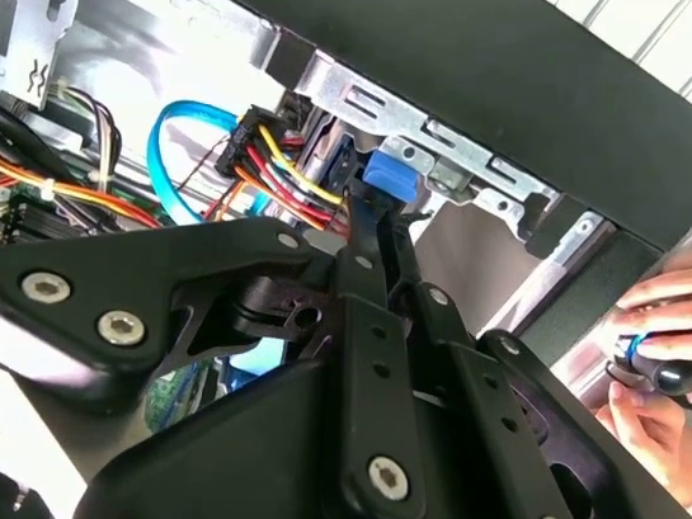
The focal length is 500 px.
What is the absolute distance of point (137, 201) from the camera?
1.039 ft

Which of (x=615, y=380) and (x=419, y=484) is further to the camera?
(x=615, y=380)

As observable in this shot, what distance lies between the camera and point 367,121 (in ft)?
0.445

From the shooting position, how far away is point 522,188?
147 mm

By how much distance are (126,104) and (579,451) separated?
29.5cm

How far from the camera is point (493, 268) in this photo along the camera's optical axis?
21.2 cm

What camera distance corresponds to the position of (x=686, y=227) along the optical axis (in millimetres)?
149

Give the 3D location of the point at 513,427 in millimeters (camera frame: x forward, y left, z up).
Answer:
(86, -29, -29)

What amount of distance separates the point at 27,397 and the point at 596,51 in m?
0.138

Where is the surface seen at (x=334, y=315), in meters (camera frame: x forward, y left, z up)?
(0.098, 0.002, -0.011)

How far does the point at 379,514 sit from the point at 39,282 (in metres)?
0.055

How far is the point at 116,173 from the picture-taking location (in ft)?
1.035

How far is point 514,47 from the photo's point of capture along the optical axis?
12.3 centimetres

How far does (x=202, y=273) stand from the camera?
8.8 centimetres

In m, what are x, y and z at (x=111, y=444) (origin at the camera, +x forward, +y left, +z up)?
(0.066, 0.031, -0.025)

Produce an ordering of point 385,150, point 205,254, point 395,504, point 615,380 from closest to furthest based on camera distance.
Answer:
point 395,504, point 205,254, point 385,150, point 615,380

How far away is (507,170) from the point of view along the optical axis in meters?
0.144

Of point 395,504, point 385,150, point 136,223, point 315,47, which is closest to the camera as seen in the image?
point 395,504

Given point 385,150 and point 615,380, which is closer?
point 385,150

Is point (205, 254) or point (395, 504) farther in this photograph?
point (205, 254)

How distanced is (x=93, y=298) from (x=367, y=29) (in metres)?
0.088

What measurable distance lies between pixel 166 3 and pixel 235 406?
3.85 inches

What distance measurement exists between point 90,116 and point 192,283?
10.07 inches
